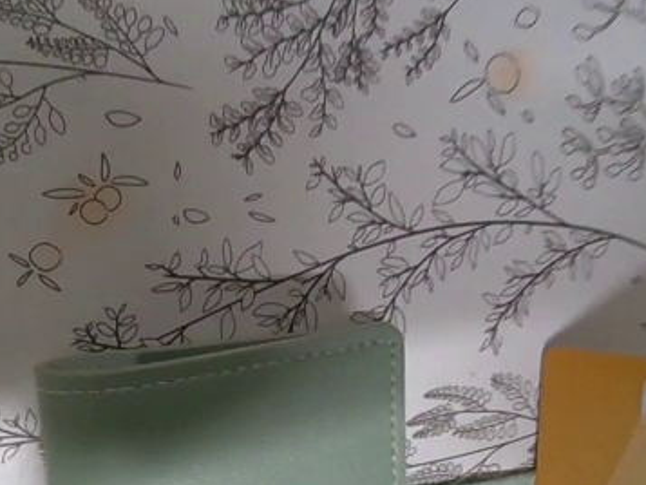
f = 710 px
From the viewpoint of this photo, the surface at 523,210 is 0.175m away.
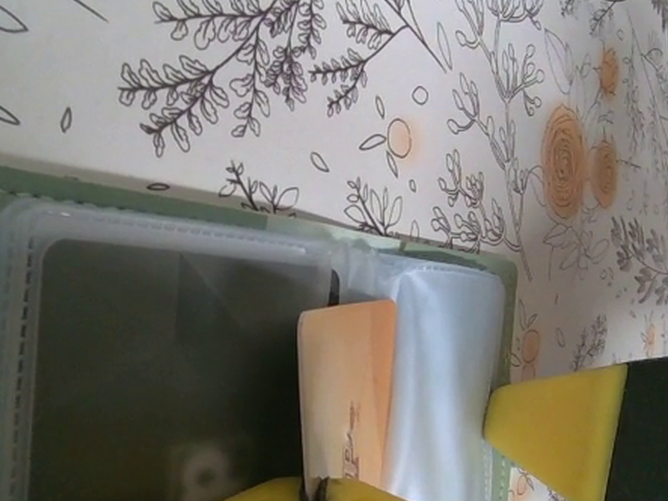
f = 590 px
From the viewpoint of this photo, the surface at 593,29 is 0.228m away.
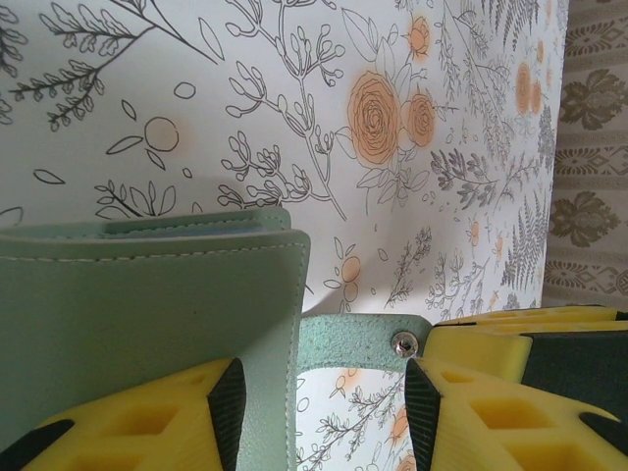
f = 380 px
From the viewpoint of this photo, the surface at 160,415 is 0.070m away.
